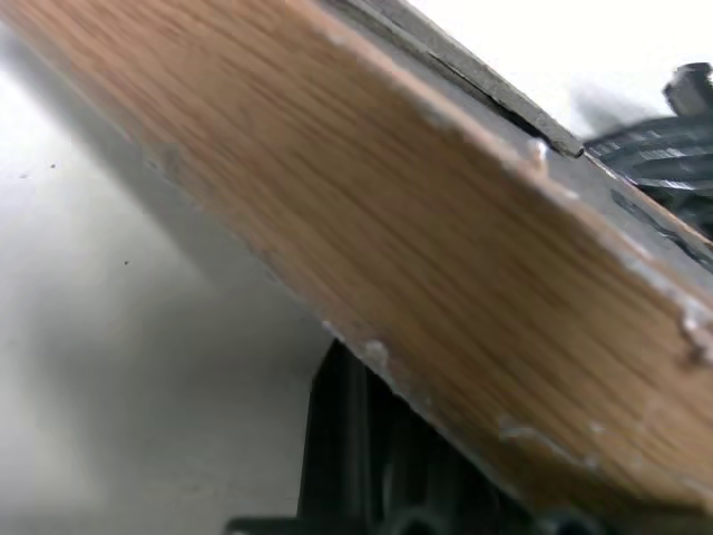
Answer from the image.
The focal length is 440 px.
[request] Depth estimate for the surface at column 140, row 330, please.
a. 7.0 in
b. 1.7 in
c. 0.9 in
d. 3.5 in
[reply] d
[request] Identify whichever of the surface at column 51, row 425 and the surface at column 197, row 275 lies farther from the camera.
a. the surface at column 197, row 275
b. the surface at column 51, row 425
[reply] a
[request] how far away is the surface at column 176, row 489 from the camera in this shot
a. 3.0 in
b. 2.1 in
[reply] a
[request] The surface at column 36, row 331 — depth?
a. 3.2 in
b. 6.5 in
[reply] a
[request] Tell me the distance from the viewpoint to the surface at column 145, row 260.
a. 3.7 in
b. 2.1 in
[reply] a
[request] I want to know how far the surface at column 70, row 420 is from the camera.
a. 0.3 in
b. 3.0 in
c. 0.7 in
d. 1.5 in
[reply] b
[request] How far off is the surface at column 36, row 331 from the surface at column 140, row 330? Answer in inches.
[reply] 0.7 in
